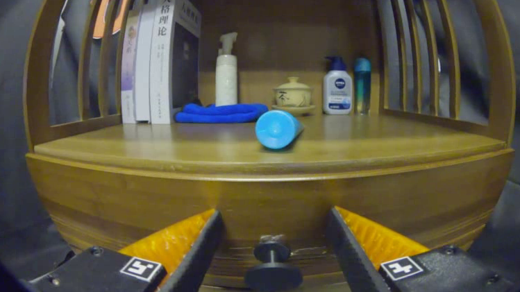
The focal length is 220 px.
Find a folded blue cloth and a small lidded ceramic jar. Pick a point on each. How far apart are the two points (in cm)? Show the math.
Folded blue cloth: at (221, 112), depth ≈ 34.4 cm
Small lidded ceramic jar: at (292, 95), depth ≈ 41.3 cm
Gap across the image ≈ 12.4 cm
Depth gap = 41.3 − 34.4 = 6.9 cm
Distance = √(gap across the image² + depth gap²) = √(12.4² + 6.9²) = 14.2 cm
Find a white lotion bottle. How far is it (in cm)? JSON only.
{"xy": [337, 87], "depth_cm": 44.9}
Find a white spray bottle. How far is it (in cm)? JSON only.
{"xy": [226, 71], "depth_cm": 43.1}
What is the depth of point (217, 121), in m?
0.335
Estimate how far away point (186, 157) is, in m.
0.151
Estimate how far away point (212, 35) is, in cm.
45.7
